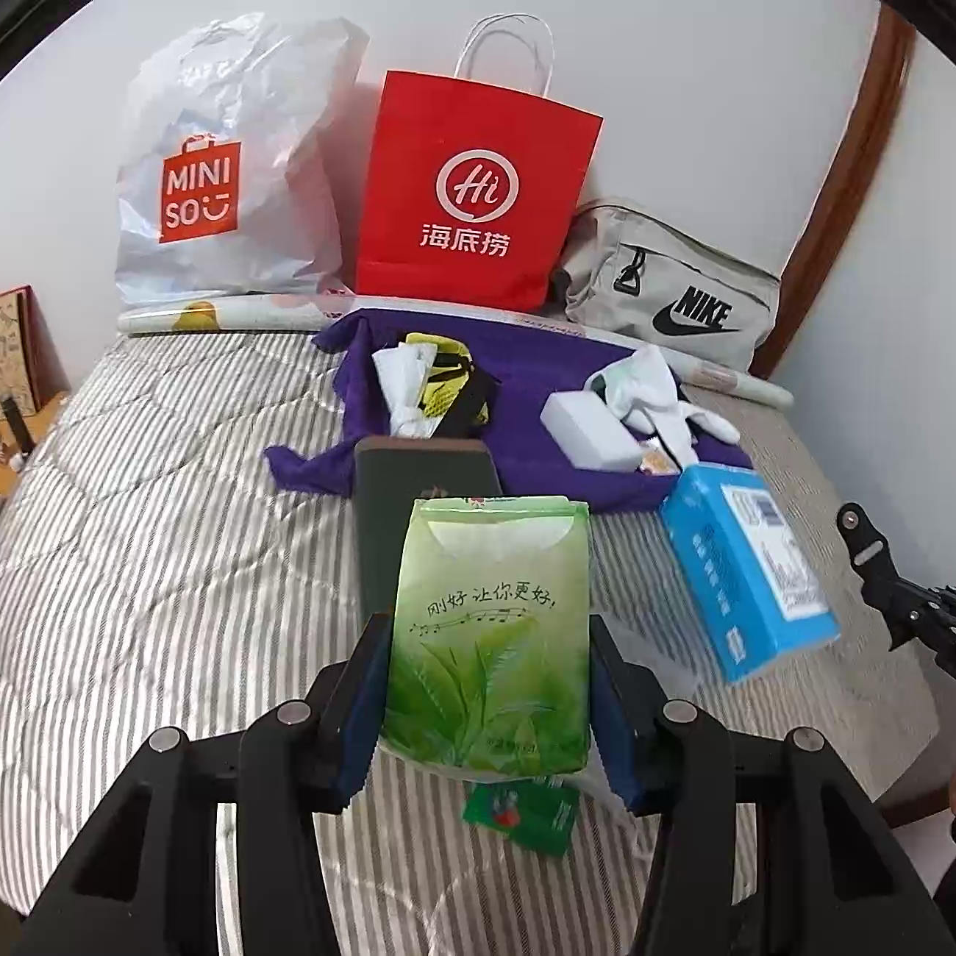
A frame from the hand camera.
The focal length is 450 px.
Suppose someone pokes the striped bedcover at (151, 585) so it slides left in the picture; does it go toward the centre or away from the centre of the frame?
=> Away from the centre.
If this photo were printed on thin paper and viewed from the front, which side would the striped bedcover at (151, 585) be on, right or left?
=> Left.
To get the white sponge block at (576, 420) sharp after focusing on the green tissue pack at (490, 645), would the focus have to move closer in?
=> No.
